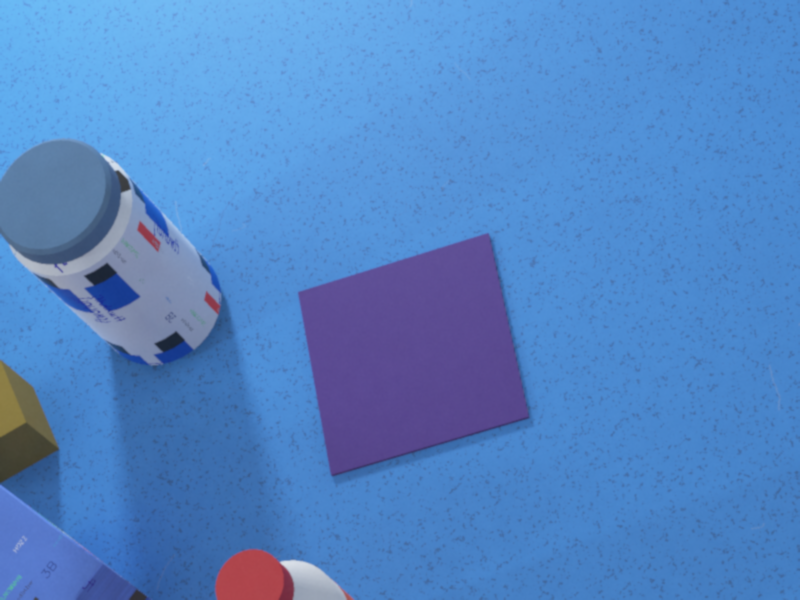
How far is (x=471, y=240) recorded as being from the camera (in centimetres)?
128.8

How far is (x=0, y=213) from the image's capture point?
47.71 inches

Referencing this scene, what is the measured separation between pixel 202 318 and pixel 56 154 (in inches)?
5.02

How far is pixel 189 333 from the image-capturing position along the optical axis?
1.295 metres

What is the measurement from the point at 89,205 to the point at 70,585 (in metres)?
0.171

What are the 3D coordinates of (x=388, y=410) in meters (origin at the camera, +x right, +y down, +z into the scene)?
(-0.005, 0.053, 1.266)

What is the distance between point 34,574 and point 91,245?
15.1cm

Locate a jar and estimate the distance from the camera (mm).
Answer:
[107, 251], 1209 mm

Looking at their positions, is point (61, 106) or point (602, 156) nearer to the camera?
point (602, 156)

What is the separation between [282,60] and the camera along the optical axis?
1365 mm

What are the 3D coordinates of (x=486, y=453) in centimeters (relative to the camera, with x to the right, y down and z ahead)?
(4.1, 7.2, 124.4)

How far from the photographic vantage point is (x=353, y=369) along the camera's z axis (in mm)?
1280

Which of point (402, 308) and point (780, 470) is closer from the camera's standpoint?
point (780, 470)

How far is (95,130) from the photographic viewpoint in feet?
4.541

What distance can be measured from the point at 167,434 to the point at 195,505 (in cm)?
4.2

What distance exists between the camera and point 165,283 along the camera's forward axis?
125.7cm

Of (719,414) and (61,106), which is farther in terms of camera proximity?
(61,106)

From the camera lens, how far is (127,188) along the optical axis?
1.219 m
